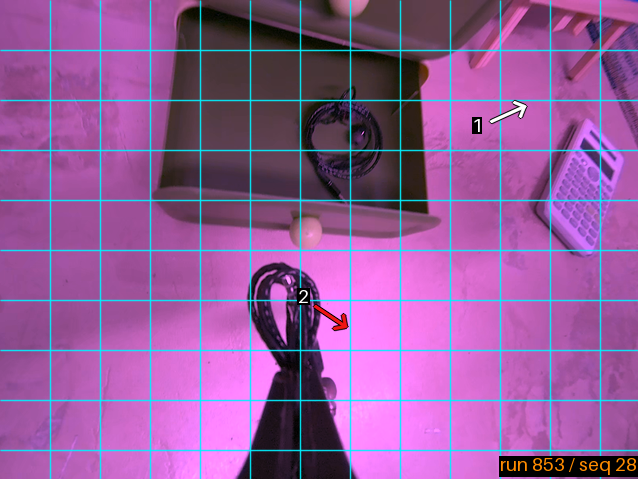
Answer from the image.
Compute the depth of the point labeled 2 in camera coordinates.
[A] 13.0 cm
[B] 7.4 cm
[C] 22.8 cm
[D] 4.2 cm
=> [C]
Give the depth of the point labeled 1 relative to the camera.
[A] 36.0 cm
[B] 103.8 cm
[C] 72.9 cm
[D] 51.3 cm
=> [A]
